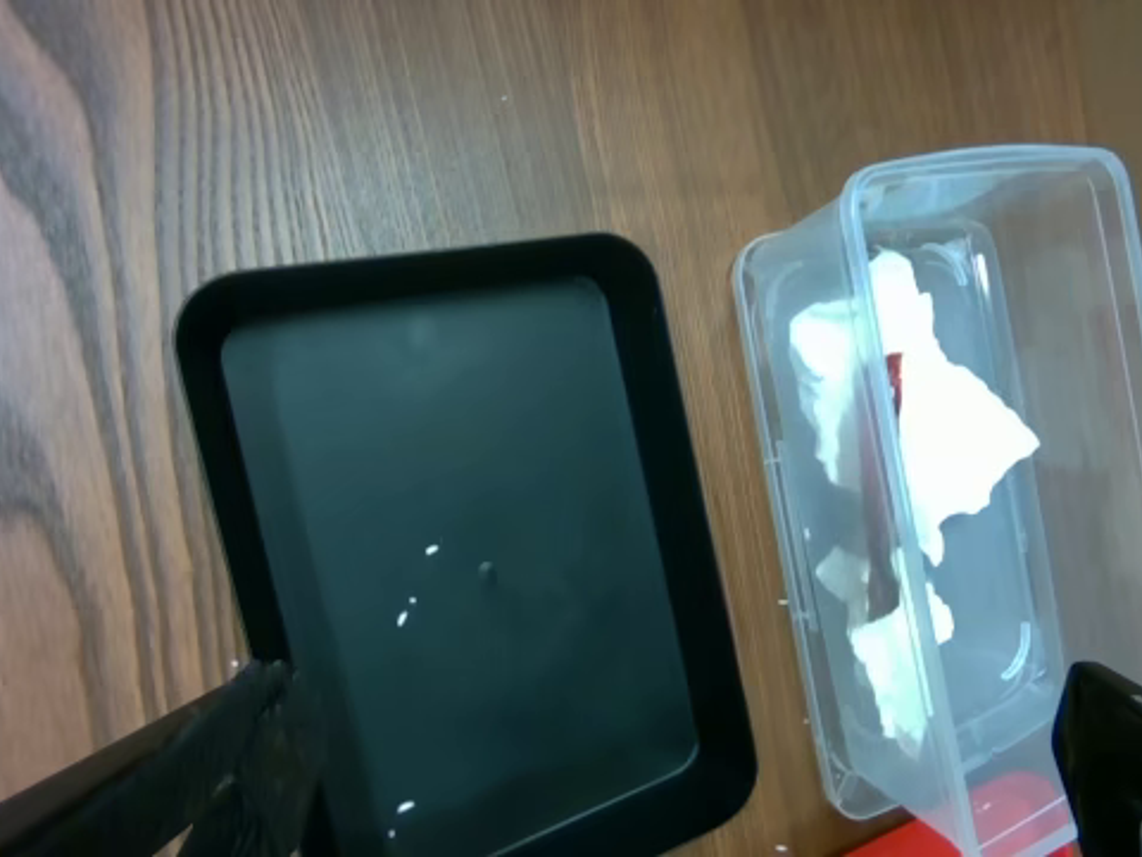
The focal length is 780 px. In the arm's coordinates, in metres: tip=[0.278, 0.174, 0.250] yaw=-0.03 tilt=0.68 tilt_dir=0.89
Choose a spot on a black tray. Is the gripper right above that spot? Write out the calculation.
Black tray: at (436, 401)
Going straight down, the gripper lands at: (412, 544)
Error right in the picture ≈ 0.007 m
Error up in the picture ≈ 0.062 m
Picture right, in the arm's axes = (cos(yaw), sin(yaw)) = (cos(-0.03), sin(-0.03)) = (1.000, -0.030)
Picture up, in the arm's axes = (-sin(yaw), cos(yaw)) = (0.030, 1.000)
Move = error right × picture right + error up × picture up = 0.007 × (1.000, -0.030) + 0.062 × (0.030, 1.000) = (0.009, 0.062) m
Target = tip + move = (0.278, 0.174) + (0.009, 0.062) = (0.287, 0.236) m
Distance to move = √(0.009² + 0.062²) = 0.063 m
Lined up (within 0.02 m)? 0.063 ≥ 0.02, so no
